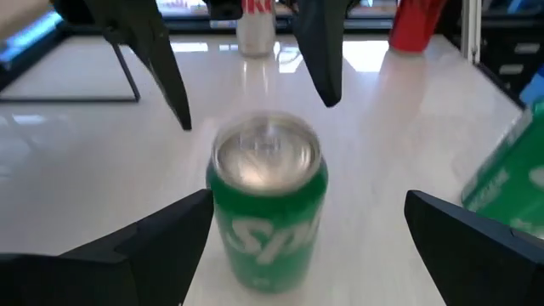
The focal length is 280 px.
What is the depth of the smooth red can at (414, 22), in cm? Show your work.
Physical size ≈ 6.5 cm
Opposite edges: (395, 15), (434, 29)
Size in pixels = √((434 − 395)² + (29 − 15)²) = 41 px
Depth = focal length × physical size ÷ size in pixels = 280 × 6.5 ÷ 41 = 44.4 cm
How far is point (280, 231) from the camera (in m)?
0.132
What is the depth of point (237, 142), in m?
0.133
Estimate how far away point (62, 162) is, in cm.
29.0
